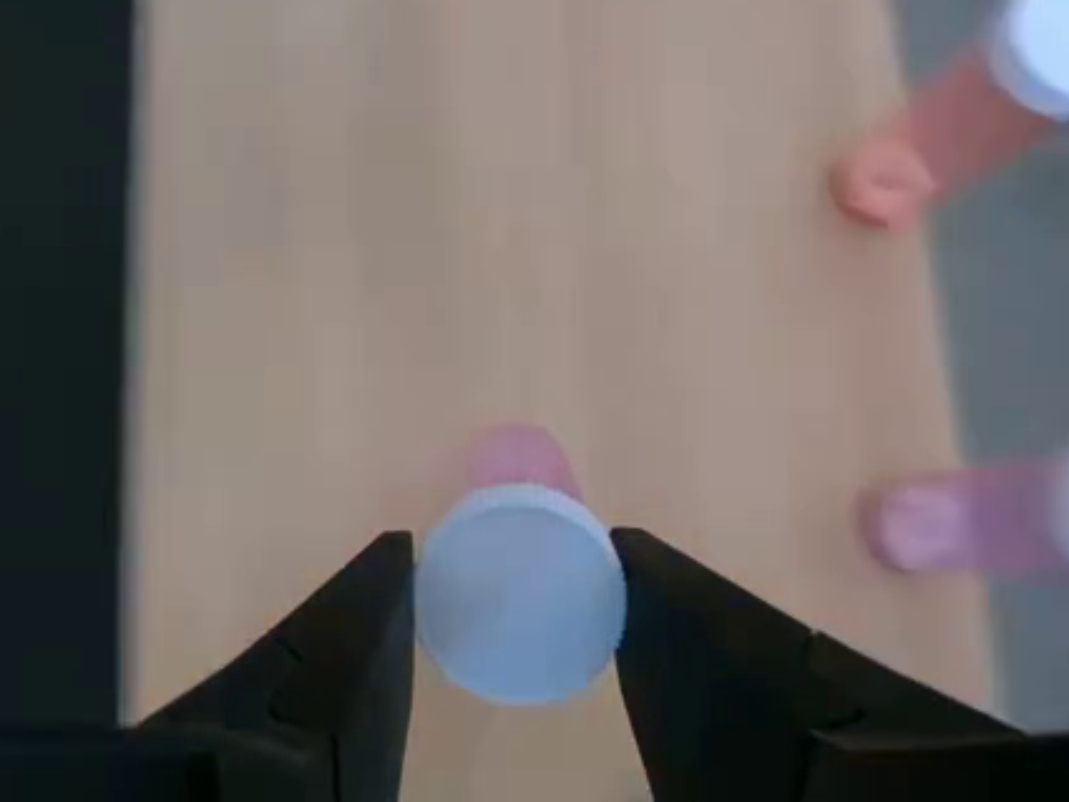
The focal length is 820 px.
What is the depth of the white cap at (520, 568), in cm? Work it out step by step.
Physical span ≈ 2.7 cm
Edges: (520, 486), (520, 702)
Apparent span = 702 − 486 = 216 px
Distance from the camera = focal length × physical span ÷ apparent span = 820 × 2.7 ÷ 216 = 10.2 cm
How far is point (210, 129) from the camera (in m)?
0.20
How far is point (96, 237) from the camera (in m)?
0.18
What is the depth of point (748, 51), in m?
0.21
